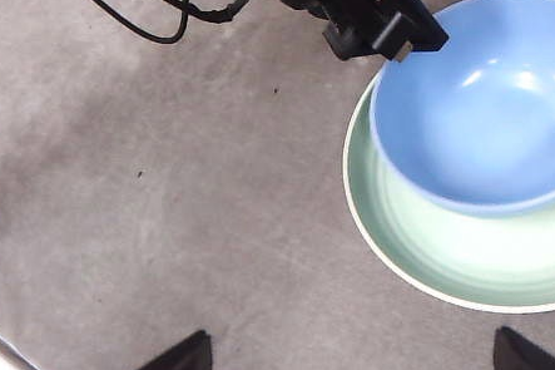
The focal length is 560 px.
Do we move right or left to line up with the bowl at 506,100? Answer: right
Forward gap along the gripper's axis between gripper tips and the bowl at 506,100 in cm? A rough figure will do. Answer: 26
